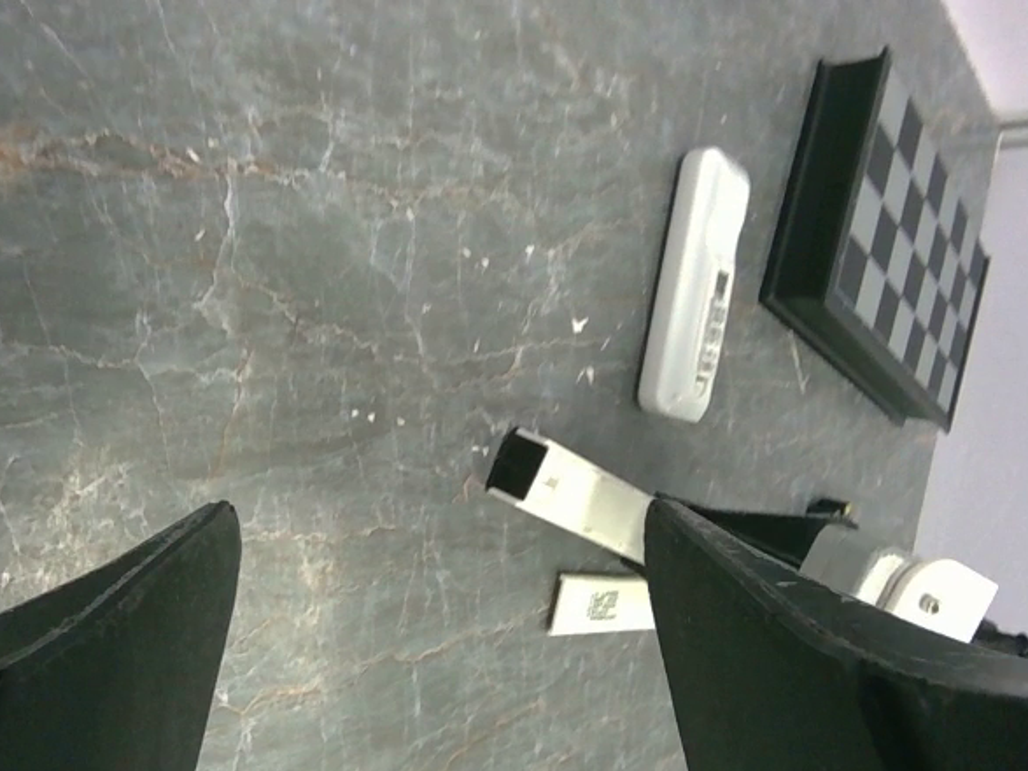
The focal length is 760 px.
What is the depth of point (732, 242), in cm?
37.9
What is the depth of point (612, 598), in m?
0.379
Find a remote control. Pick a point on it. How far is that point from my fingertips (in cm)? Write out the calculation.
Where the fingertips would meet: at (440, 517), depth ≈ 14.9 cm
Remote control: at (697, 267), depth ≈ 36.4 cm
Ahead = object depth - fingertip depth = 36.4 - 14.9 = 21.5 cm
Right of the fingertips ≈ 12.1 cm
Down from the fingertips ≈ -9.3 cm
Total distance = √(ahead² + right² + down²) = √(21.5² + 12.1² + (-9.3)²) = 26.4 cm
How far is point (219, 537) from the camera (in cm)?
13.5
